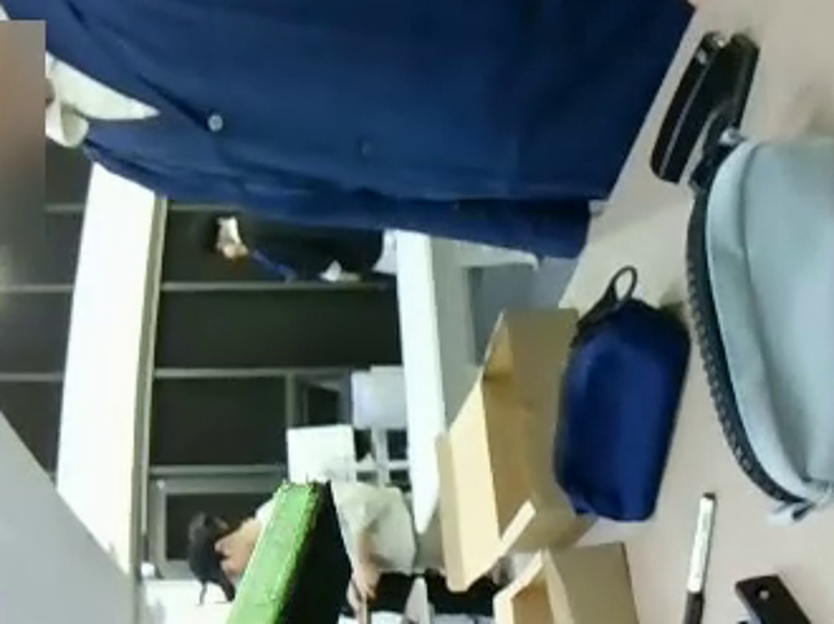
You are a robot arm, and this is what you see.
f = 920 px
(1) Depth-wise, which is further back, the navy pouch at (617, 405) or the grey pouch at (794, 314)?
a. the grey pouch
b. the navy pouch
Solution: b. the navy pouch
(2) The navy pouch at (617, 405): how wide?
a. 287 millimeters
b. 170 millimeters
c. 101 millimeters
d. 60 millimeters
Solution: c. 101 millimeters
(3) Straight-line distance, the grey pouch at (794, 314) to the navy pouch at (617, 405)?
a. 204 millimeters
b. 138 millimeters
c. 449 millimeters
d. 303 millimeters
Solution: d. 303 millimeters
